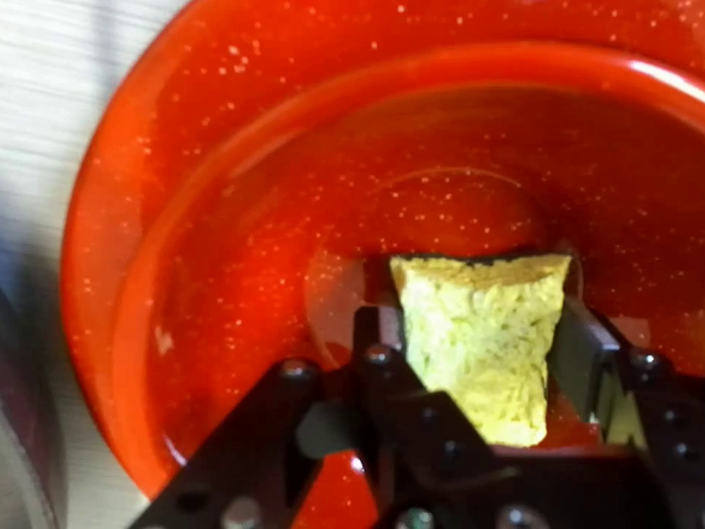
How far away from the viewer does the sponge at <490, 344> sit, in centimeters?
15.4
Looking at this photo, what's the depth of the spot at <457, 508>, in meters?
0.075
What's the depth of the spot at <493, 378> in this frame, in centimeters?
15.6
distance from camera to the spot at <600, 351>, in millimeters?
130
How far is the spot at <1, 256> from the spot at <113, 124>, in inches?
2.9
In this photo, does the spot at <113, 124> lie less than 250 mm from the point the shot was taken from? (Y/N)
Y
